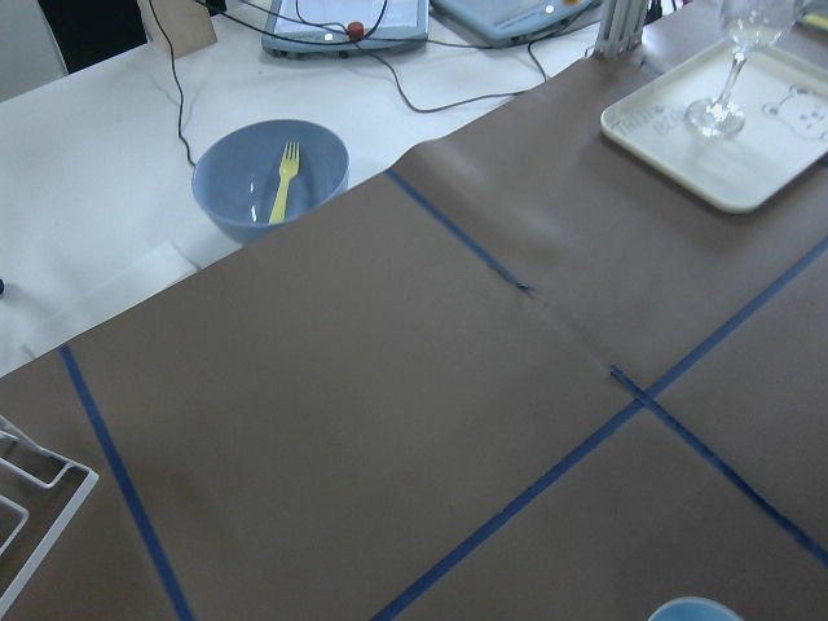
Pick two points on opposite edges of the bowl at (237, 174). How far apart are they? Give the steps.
Real span ≈ 19.5 cm
Opposite edges: (202, 206), (338, 138)
Span in the image = sqrt((338 - 202)^2 + (206 - 138)^2) = 152 px
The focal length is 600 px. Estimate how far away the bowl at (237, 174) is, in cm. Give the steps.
Distance from the camera = focal length * real span / span in the image = 600 * 19.5 / 152 = 77.0 cm
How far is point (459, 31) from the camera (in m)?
1.035
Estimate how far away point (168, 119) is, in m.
0.957
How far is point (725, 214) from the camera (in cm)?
63.7
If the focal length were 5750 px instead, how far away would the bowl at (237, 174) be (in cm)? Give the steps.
Distance from the camera = focal length * real span / span in the image = 5750 * 19.5 / 152 = 737.7 cm
